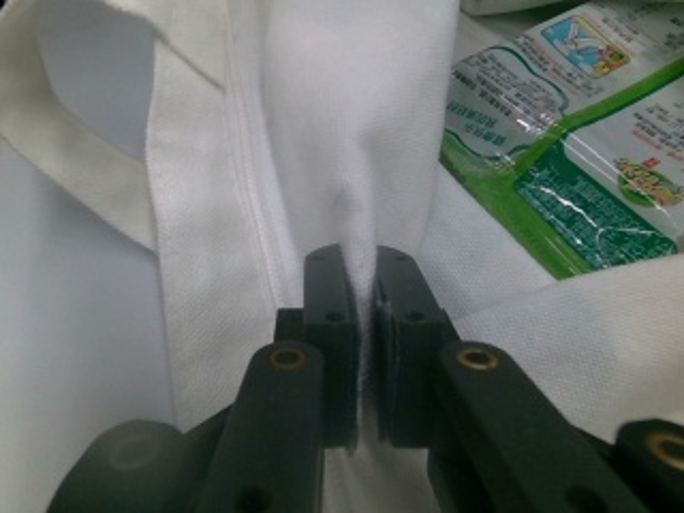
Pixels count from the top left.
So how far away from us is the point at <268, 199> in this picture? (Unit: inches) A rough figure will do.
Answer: In this image, the depth of the point at <268, 199> is roughly 5 inches.
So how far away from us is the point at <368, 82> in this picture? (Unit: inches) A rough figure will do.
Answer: In this image, the depth of the point at <368, 82> is roughly 5 inches.
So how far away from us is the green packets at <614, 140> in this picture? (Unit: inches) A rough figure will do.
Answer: In this image, the depth of the green packets at <614, 140> is roughly 6 inches.
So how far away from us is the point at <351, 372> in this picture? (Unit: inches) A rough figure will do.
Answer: In this image, the depth of the point at <351, 372> is roughly 3 inches.
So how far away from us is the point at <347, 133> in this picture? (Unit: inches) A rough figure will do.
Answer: In this image, the depth of the point at <347, 133> is roughly 4 inches.
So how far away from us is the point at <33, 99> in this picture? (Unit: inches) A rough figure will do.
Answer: In this image, the depth of the point at <33, 99> is roughly 5 inches.
